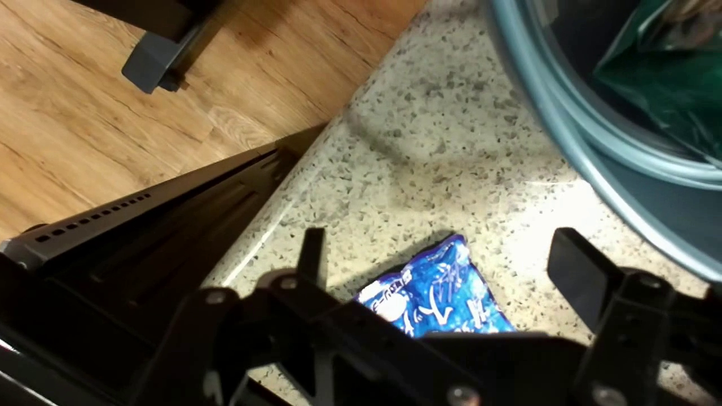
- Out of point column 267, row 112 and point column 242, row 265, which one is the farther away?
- Point column 267, row 112
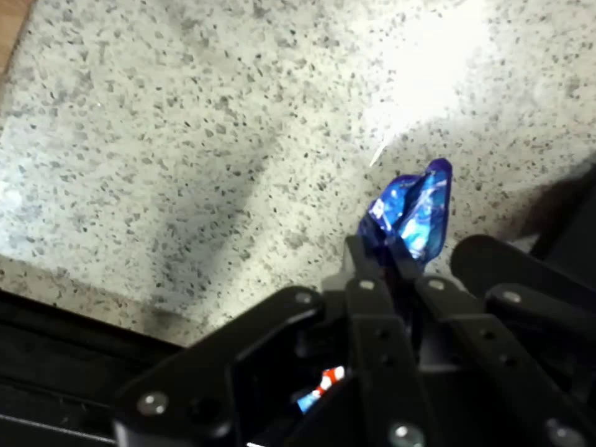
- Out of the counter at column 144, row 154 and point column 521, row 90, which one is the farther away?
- Point column 521, row 90
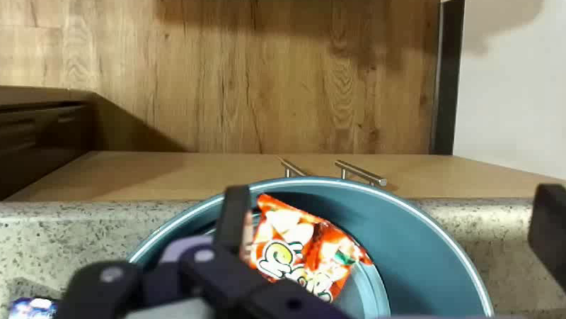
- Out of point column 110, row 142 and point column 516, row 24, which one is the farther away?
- Point column 110, row 142
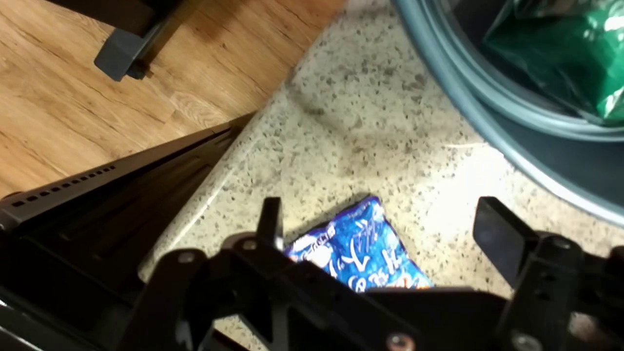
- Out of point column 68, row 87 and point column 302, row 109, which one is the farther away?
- Point column 68, row 87
